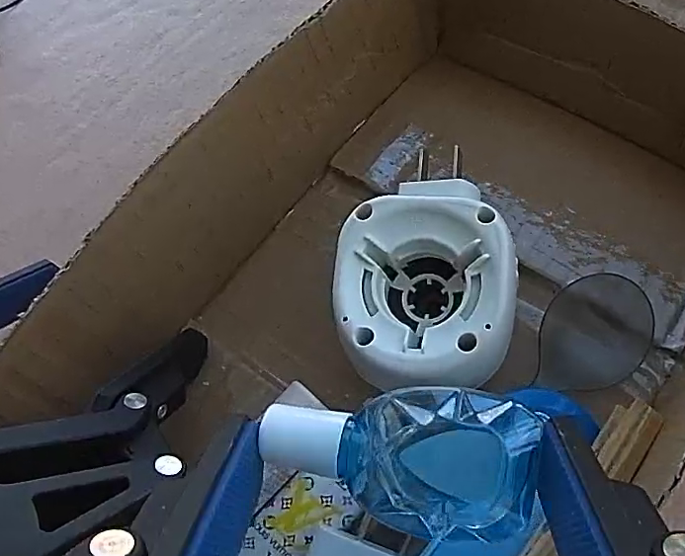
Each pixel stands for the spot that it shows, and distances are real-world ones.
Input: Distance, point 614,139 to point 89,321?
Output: 21.1cm
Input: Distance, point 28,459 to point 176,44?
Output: 24.7cm
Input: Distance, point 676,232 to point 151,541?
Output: 20.5cm
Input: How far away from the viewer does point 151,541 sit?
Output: 8.1cm
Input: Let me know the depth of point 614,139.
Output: 22.9cm
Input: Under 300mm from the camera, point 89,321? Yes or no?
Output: yes
